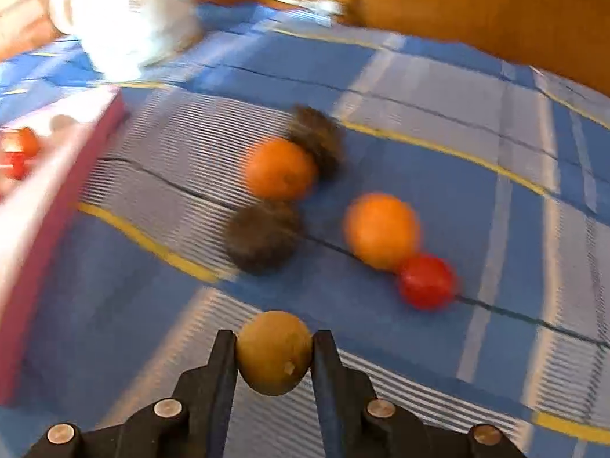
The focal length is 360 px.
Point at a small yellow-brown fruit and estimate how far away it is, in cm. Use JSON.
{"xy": [272, 343], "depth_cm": 10.6}
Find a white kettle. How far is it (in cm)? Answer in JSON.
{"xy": [127, 21], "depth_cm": 32.2}
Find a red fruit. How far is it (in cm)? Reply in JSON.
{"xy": [427, 281], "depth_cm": 15.4}
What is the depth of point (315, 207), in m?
0.213
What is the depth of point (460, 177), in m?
0.212
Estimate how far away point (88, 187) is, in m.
0.254
